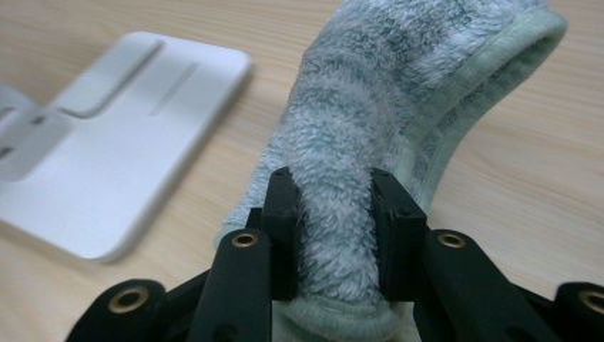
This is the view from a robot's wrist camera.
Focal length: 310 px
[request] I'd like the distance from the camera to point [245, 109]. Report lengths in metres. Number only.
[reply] 0.217
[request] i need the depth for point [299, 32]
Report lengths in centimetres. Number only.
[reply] 26.2
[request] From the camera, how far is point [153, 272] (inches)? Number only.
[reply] 6.2
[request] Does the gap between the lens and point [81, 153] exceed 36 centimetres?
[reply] Nope.
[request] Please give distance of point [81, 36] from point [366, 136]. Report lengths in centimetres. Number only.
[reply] 34.5
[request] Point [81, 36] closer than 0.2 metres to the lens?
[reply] Nope.
